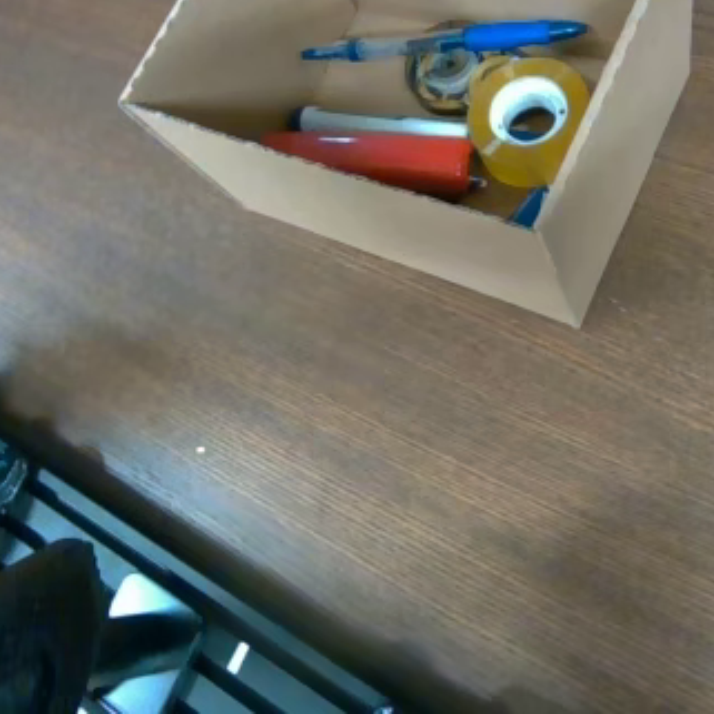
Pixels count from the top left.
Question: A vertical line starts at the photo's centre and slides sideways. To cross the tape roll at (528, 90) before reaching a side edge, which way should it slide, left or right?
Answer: right

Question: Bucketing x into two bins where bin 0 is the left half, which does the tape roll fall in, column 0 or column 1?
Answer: column 1

